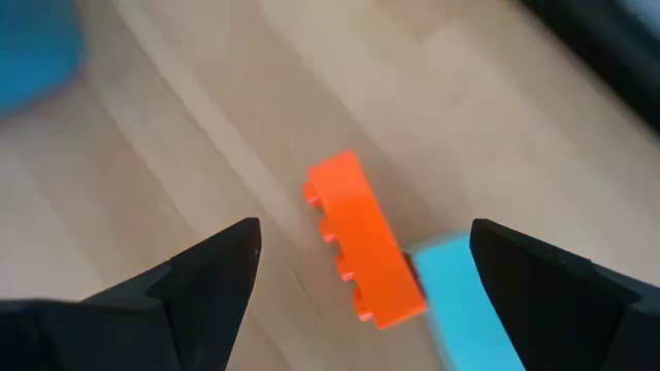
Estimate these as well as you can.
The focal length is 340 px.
The camera is separated from the mint block @ 460,299 by 119 millimetres.
Going straight from the orange brick @ 360,253 to the mint block @ 460,299 covers 39 millimetres.
The estimated depth of the orange brick @ 360,253 from the camera is 122 millimetres.
In the real scene, point 180,198 and point 316,312 are separated by 83 millimetres, point to point.
The distance from the camera to point 259,19 is 173 millimetres.
